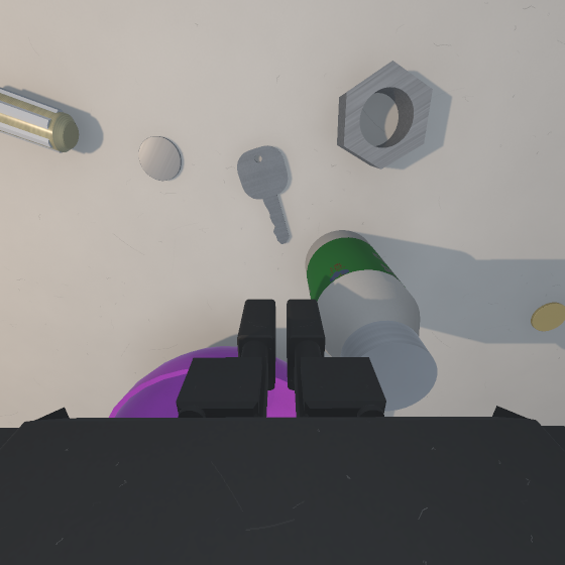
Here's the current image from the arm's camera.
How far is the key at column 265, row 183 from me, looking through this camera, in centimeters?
About 16.9 centimeters
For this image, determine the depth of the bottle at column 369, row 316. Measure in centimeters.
About 11.0 centimeters
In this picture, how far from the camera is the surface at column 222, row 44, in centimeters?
About 14.5 centimeters
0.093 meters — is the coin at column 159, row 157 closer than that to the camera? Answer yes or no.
No
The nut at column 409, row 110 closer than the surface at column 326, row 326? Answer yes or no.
No
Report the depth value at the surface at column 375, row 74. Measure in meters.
About 0.133 meters
